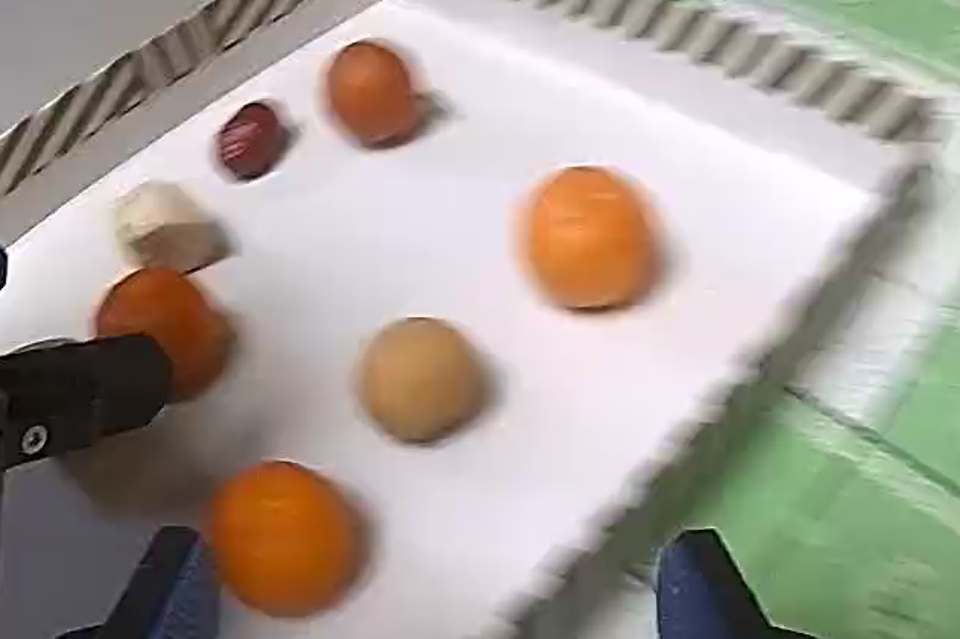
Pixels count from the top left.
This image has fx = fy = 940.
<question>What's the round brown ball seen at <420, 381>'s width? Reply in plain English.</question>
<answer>About 2.7 centimeters across.</answer>
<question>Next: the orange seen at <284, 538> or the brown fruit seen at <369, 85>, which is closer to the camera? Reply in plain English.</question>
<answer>It's the orange.</answer>
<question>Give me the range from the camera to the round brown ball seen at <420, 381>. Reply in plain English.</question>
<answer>Maybe 19.8 centimeters.</answer>
